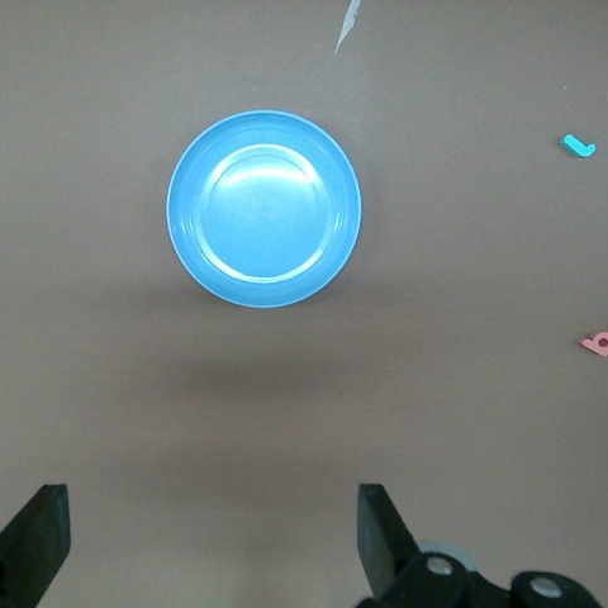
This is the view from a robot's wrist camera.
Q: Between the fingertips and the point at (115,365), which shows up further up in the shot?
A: The point at (115,365)
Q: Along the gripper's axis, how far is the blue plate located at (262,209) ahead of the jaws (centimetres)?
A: 36.5 centimetres
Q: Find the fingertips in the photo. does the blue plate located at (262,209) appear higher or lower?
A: Higher
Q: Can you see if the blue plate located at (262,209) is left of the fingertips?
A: Nope
